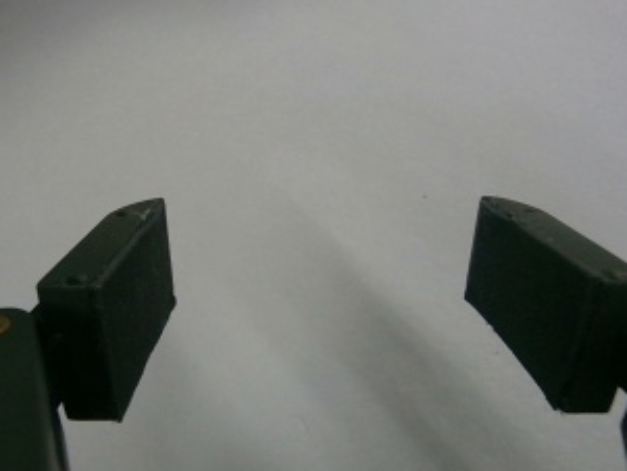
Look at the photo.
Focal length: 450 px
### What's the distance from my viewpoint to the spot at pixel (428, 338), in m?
0.140 m.

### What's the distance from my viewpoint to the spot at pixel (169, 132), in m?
0.197 m.

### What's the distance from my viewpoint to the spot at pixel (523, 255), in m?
0.087 m.

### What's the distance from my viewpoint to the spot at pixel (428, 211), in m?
0.163 m.

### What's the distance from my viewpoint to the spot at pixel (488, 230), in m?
0.098 m.

